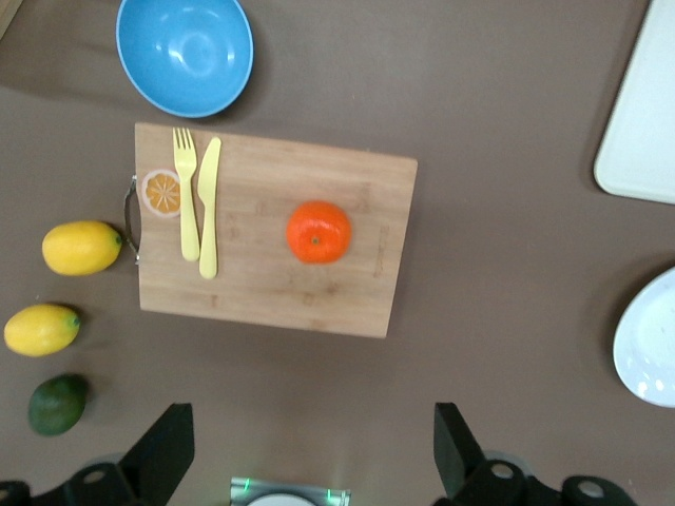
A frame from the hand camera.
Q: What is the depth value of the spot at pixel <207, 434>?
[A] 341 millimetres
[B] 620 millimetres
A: [B]
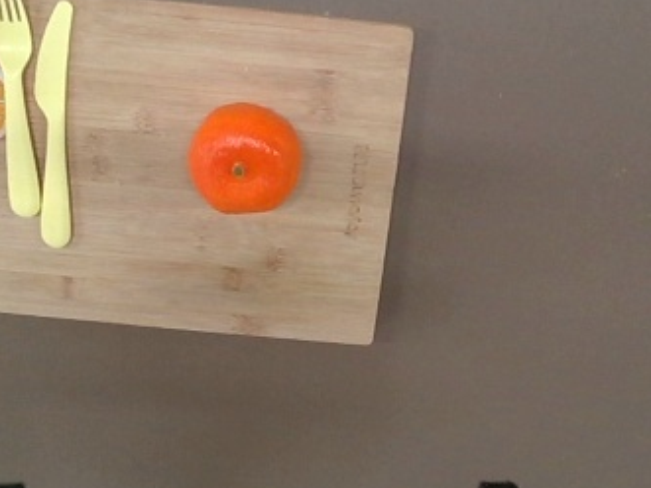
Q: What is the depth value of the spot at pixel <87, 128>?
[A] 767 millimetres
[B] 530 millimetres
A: [B]
